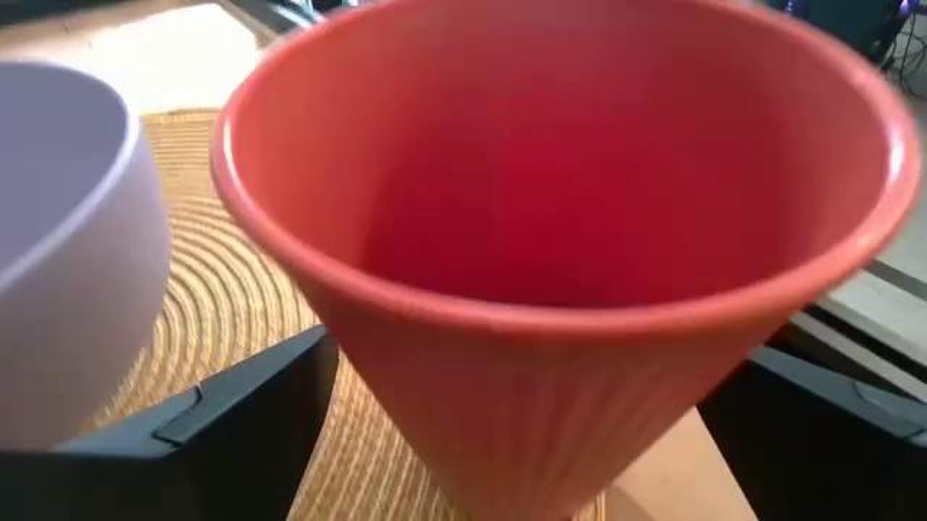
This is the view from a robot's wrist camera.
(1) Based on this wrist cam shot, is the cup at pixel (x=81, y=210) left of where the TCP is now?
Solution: Yes
